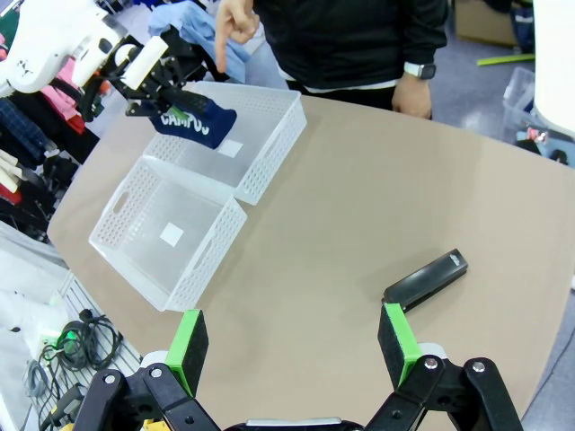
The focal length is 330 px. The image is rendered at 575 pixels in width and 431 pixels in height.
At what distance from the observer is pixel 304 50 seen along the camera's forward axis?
61.4 centimetres

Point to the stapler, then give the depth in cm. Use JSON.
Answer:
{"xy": [427, 281], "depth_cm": 36.3}

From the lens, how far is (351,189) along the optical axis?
1.654 ft

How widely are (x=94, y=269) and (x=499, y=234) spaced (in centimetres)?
79.1

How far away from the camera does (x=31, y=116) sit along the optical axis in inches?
51.25

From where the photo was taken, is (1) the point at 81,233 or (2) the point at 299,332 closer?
(2) the point at 299,332

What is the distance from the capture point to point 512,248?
374mm

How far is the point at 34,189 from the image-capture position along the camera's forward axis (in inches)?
80.94

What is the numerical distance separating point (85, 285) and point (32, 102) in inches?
52.73

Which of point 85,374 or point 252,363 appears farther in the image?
point 85,374

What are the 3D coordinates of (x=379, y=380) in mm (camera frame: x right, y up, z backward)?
(117, -201, -372)

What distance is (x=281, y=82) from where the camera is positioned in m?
2.15

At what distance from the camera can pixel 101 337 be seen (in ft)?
2.42

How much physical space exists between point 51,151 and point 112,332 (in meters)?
1.45

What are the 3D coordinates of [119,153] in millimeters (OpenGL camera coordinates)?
(-469, 192, -813)

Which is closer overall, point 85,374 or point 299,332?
point 299,332

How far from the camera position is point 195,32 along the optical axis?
172.6 centimetres

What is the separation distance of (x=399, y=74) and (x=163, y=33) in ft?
6.42
